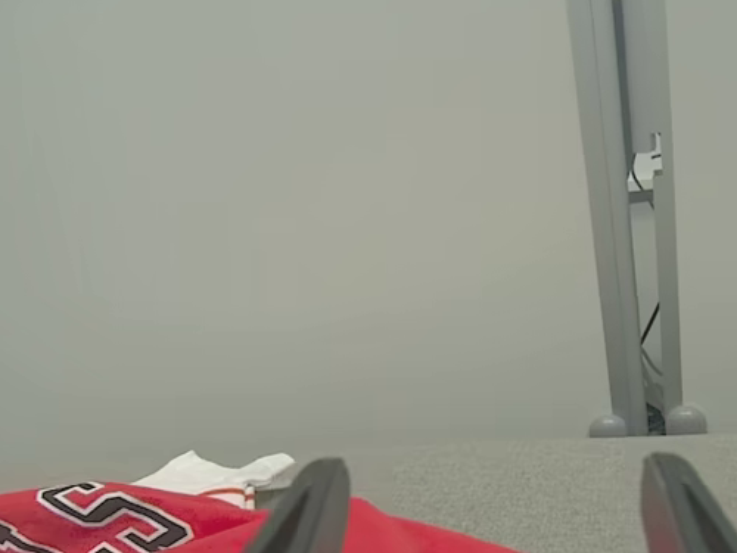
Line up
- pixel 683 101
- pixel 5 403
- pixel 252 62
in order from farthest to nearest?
pixel 5 403, pixel 252 62, pixel 683 101

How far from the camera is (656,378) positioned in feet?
2.152

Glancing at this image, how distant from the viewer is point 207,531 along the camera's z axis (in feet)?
1.100

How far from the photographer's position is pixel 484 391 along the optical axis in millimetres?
695

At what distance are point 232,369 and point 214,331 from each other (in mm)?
43

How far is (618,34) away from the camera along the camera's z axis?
0.620 m

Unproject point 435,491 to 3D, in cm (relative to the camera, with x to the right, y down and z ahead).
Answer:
(3.6, 11.9, 39.1)

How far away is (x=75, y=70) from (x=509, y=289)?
433 millimetres

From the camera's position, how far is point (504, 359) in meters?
0.681

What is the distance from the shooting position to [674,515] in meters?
0.087

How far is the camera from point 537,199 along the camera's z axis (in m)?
0.644

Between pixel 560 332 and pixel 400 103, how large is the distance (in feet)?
0.803

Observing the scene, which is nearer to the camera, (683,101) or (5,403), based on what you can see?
(683,101)

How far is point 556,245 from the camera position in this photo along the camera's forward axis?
2.121 ft

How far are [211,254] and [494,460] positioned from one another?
42.0cm

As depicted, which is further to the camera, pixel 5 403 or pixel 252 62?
pixel 5 403

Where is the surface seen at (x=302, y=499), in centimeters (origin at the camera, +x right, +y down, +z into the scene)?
(-0.9, 3.0, 9.9)

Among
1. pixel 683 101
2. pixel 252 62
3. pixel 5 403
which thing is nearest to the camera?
pixel 683 101

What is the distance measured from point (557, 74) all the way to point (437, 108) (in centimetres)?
10.5

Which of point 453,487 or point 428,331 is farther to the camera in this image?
point 428,331

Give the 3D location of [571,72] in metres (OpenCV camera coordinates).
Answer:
(0.168, -0.167, 0.618)

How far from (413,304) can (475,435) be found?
0.478 ft

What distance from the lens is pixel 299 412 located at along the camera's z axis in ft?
2.512
